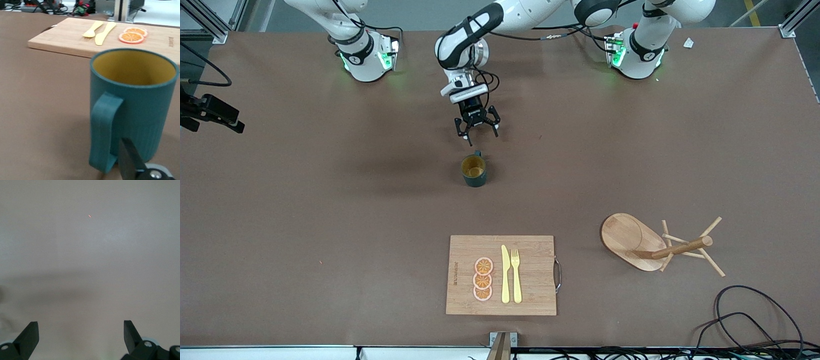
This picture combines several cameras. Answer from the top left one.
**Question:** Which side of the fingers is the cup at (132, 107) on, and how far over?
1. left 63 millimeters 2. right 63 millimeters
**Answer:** 2. right 63 millimeters

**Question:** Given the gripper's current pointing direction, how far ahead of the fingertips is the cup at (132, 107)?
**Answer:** 19 millimeters

